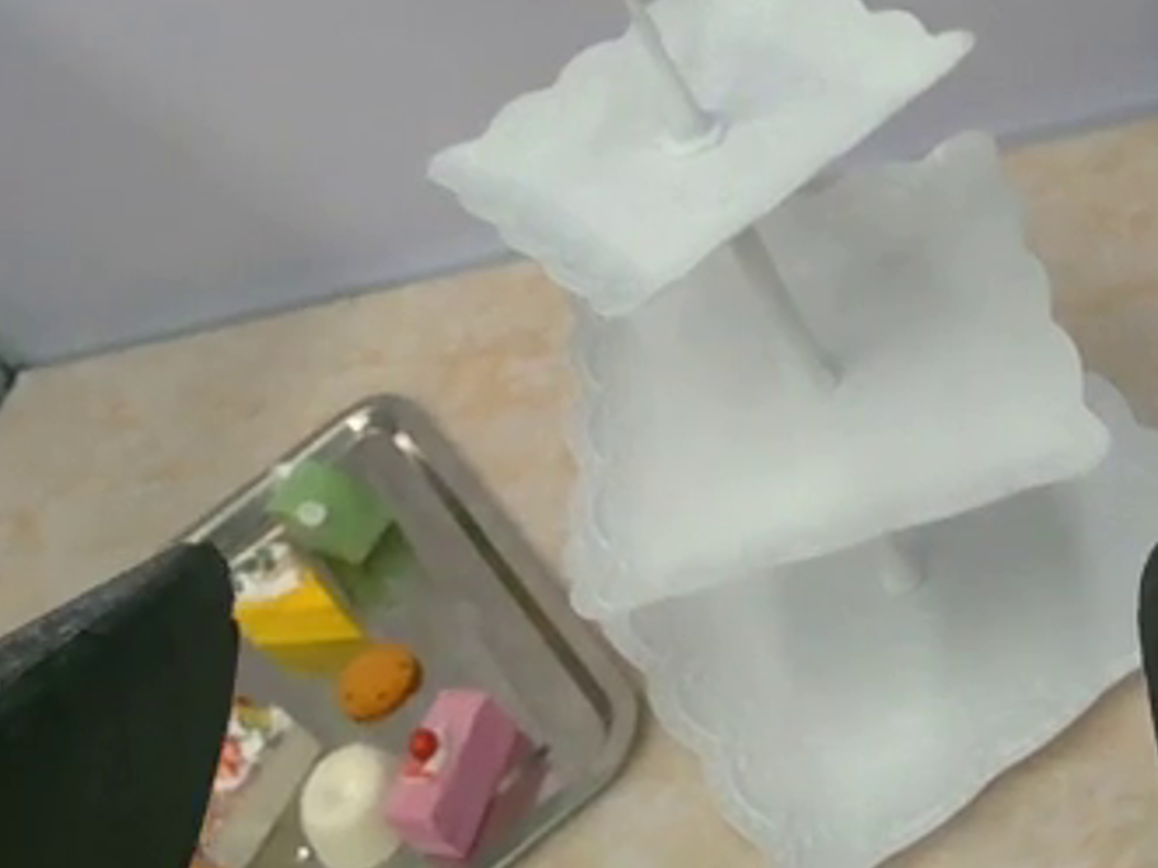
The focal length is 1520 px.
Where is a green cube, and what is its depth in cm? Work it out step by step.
Pixel: (327, 509)
Opposite edges: (282, 481), (373, 546)
Span in pixels = sqrt((373 - 282)^2 + (546 - 481)^2) = 112 px
Actual span ≈ 6.0 cm
Distance = focal length * actual span / span in pixels = 1520 * 6.0 / 112 = 81.4 cm
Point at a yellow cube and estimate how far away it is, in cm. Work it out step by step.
Pixel: (295, 621)
Opposite edges: (257, 583), (341, 667)
Span in pixels = sqrt((341 - 257)^2 + (667 - 583)^2) = 119 px
Actual span ≈ 6.1 cm
Distance = focal length * actual span / span in pixels = 1520 * 6.1 / 119 = 77.9 cm
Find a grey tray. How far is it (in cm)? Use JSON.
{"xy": [460, 603], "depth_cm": 77.5}
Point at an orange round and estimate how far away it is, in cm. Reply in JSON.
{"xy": [379, 677], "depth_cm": 75.3}
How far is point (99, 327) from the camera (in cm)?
112.8
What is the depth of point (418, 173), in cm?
97.7
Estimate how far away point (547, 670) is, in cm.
72.0
